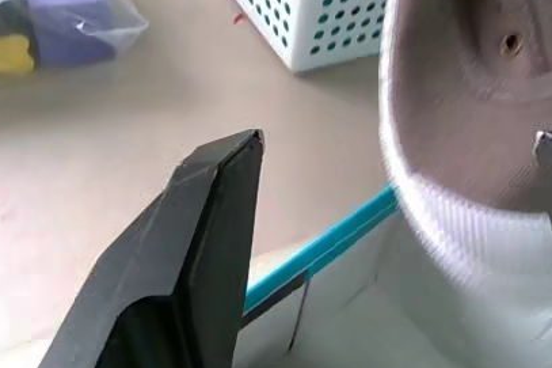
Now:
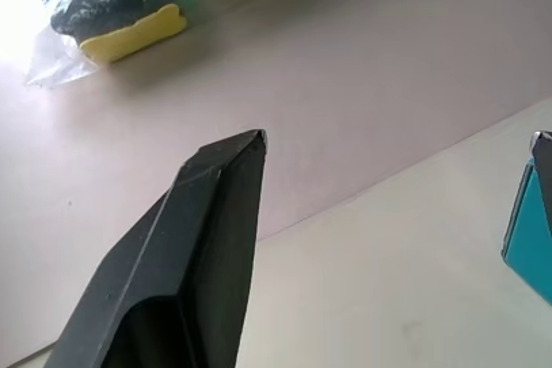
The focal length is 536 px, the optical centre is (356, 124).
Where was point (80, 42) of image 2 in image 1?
out of view
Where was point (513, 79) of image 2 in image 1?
hidden
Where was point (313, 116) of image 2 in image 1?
[3, 240]
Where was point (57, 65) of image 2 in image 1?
out of view
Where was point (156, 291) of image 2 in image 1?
on the gripper
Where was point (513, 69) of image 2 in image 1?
hidden
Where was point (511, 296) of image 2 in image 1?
out of view
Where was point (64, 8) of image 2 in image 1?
out of view
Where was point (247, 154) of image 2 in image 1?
on the gripper
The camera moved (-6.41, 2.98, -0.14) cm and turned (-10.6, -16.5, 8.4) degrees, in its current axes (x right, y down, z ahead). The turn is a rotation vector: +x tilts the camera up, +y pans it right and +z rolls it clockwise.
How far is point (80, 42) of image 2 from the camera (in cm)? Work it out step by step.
Same point in image 1: out of view, so can't triangulate
Depth by eye ≈ 34.3 cm
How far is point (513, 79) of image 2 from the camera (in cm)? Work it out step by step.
Same point in image 1: hidden, so can't triangulate
Depth by eye ≈ 31.5 cm
